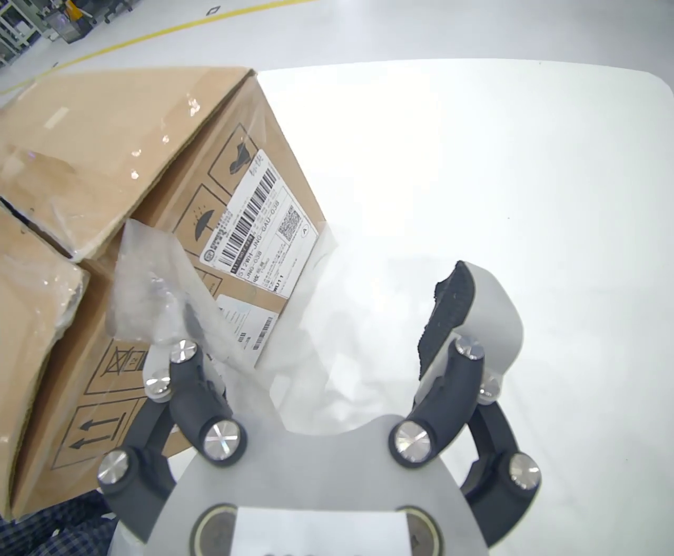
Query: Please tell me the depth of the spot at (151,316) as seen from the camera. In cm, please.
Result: 9.8 cm
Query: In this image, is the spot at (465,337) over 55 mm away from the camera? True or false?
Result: True
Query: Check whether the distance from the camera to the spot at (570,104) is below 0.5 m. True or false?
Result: True
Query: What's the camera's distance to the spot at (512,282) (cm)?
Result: 20.8 cm
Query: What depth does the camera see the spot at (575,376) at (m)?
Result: 0.176 m
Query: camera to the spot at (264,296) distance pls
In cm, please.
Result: 21.7 cm
